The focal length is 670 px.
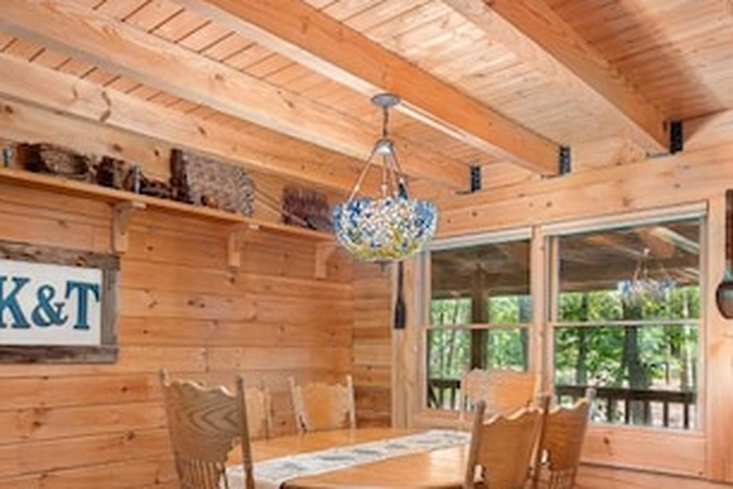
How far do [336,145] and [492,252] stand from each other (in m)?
1.63

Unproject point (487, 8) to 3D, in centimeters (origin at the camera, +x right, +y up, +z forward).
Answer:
(36, 73, 236)

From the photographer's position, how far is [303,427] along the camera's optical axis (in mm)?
3549

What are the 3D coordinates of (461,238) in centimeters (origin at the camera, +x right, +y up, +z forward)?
(64, 1, 500)

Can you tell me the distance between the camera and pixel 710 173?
4098mm

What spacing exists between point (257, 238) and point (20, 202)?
1757mm

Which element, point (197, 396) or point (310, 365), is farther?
point (310, 365)

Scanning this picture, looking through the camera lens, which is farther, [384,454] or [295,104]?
[295,104]

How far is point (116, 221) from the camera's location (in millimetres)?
3738

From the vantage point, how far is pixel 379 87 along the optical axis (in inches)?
117

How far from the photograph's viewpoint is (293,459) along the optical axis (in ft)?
8.57

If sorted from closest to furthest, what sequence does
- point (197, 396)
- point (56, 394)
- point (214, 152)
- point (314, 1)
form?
1. point (197, 396)
2. point (314, 1)
3. point (56, 394)
4. point (214, 152)

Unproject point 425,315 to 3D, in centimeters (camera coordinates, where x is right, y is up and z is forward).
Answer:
(41, -56, 514)

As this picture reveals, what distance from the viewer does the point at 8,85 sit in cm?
299

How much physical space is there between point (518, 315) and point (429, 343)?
0.71m

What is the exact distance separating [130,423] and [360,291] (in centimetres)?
231

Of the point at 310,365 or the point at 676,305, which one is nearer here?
the point at 676,305

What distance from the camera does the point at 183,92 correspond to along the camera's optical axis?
3.01 m

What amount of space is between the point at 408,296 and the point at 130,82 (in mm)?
2609

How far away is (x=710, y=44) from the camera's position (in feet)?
10.8

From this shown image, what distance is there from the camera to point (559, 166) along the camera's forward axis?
4621mm

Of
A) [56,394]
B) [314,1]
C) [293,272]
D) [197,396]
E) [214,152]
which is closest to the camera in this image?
[197,396]

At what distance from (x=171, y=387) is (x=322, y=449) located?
928 mm
